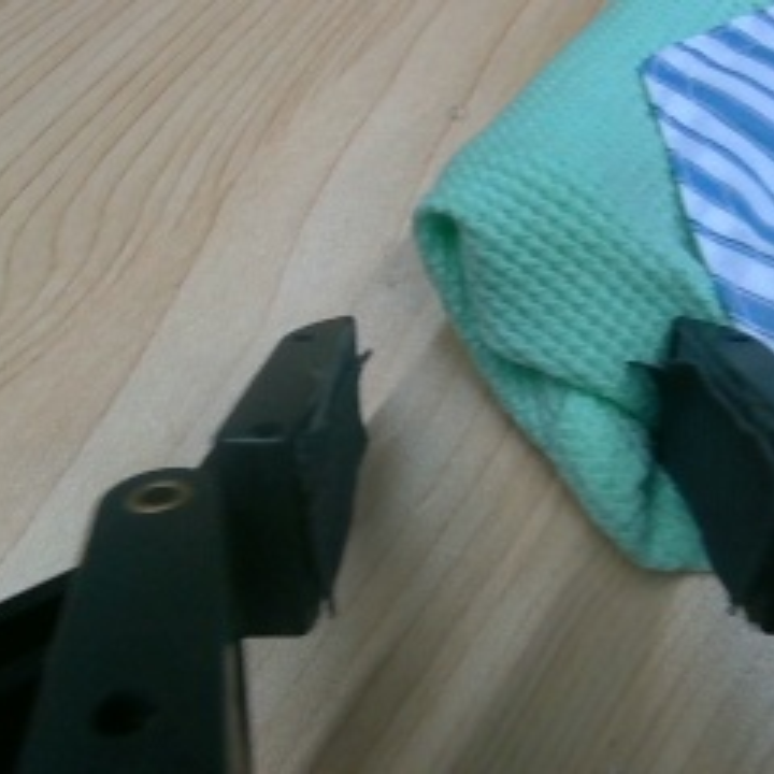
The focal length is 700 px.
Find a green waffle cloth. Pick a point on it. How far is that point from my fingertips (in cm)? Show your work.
Where the fingertips would meet: at (527, 399), depth ≈ 11.2 cm
Green waffle cloth: at (556, 249), depth ≈ 9.8 cm
Forward = object depth - fingertip depth = 9.8 - 11.2 = -1.4 cm
Right of the fingertips ≈ 0.3 cm
Down from the fingertips ≈ -2.1 cm
Total distance = √(forward² + right² + down²) = √((-1.4)² + 0.3² + (-2.1)²) = 2.5 cm
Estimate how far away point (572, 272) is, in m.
0.10
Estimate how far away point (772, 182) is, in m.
0.11
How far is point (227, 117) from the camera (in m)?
0.14
